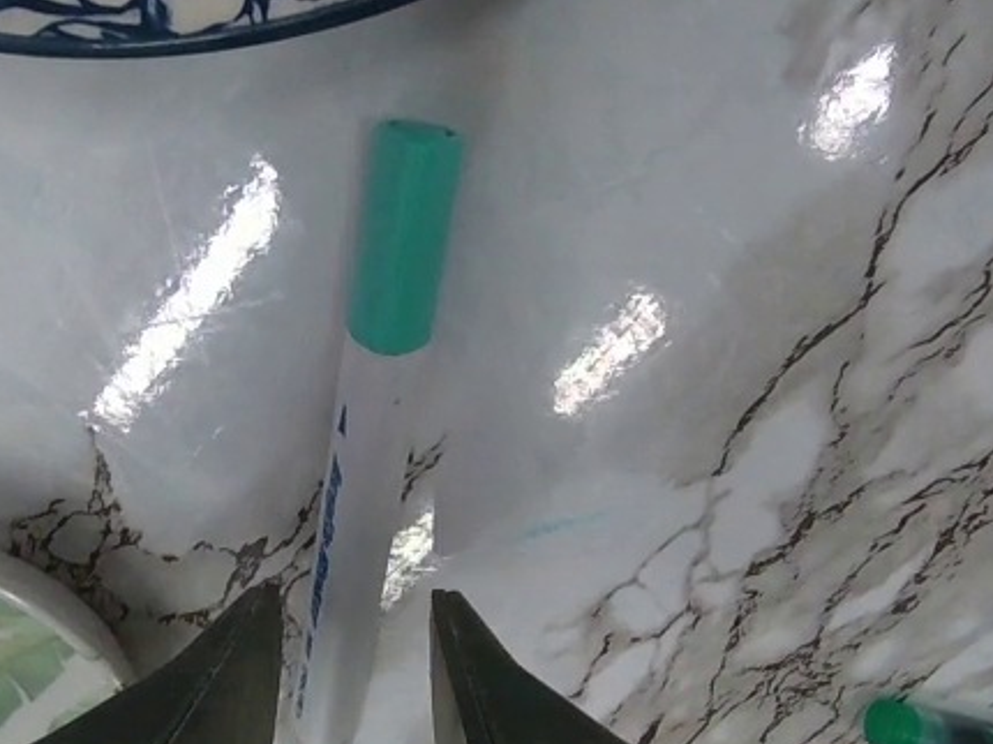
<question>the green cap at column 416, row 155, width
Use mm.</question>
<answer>12 mm</answer>
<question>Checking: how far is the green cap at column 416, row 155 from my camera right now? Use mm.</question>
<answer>117 mm</answer>
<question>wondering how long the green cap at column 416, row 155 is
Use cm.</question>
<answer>3.1 cm</answer>
